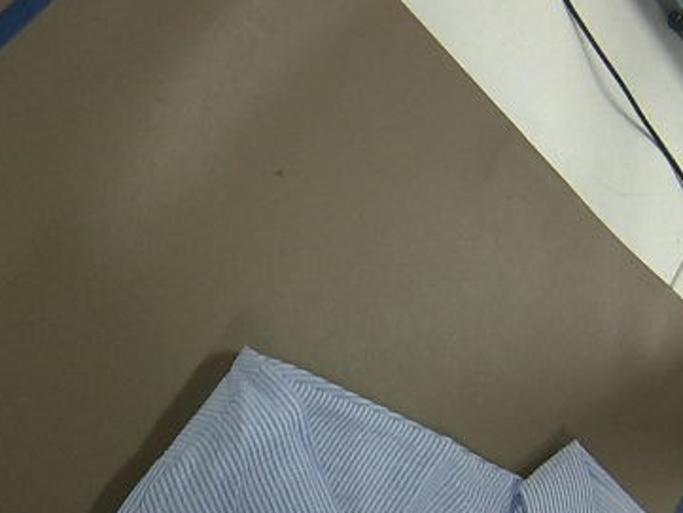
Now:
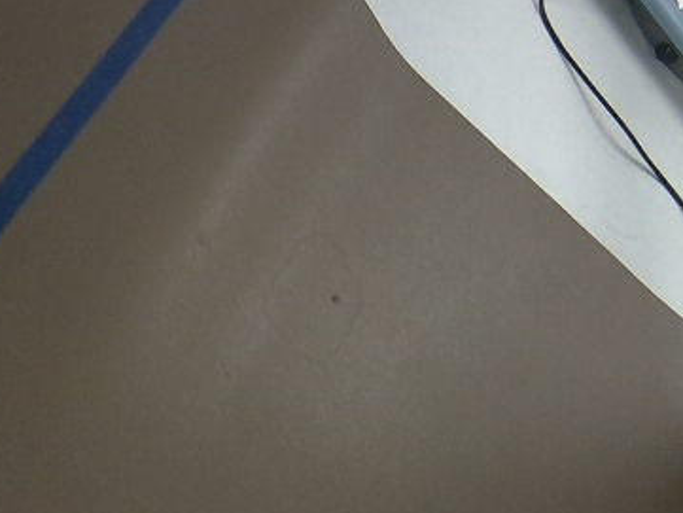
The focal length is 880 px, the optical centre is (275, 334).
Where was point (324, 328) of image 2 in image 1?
[268, 198]
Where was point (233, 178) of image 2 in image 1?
[199, 55]
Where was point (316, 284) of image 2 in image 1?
[266, 159]
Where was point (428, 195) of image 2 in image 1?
[385, 98]
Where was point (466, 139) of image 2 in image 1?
[430, 53]
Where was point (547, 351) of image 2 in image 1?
[486, 254]
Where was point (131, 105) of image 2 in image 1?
out of view
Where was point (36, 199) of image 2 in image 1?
[17, 46]
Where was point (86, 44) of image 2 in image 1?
out of view
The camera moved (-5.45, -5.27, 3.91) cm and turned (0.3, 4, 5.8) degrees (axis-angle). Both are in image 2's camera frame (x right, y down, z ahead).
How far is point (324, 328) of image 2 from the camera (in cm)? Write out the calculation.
Match in image 1: (268, 198)
Lens distortion: small
Without the rotation = (268, 198) rotated by (-0.3, -4, -5.8) degrees = (193, 207)
Shift in x = 193 - 324 = -131 px
Pixels from centre = 193 - 275 = -82 px
Depth = (focal length · move right - pixels from centre · move ahead) / shift = (880 · (-5.45) - (-82) · 3.91) / (-131) = (-4796 - (-320.62)) / (-131) = -4475.38 / (-131) = 34.2 cm
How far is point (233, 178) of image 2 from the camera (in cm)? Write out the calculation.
Match in image 1: (199, 55)
Lens distortion: small
Without the rotation = (199, 55) rotated by (-0.3, -4, -5.8) degrees = (109, 70)
Shift in x = 109 - 233 = -124 px
Pixels from centre = 109 - 275 = -166 px
Depth = (focal length · move right - pixels from centre · move ahead) / shift = (880 · (-5.45) - (-166) · 3.91) / (-124) = (-4796 - (-649.06)) / (-124) = -4146.94 / (-124) = 33.4 cm
